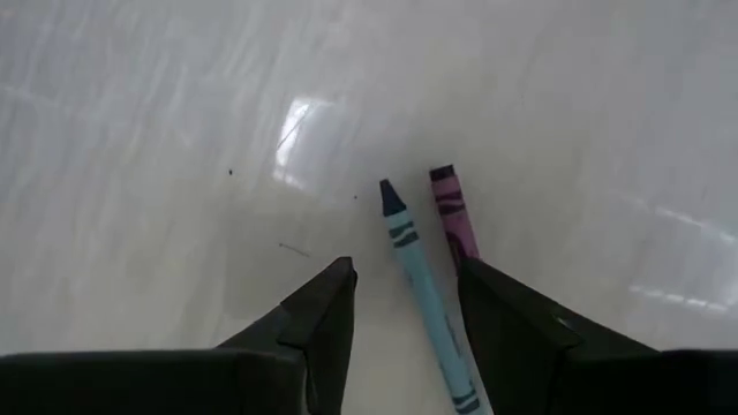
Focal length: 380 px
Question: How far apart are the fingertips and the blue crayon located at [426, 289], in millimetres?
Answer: That's about 11 mm.

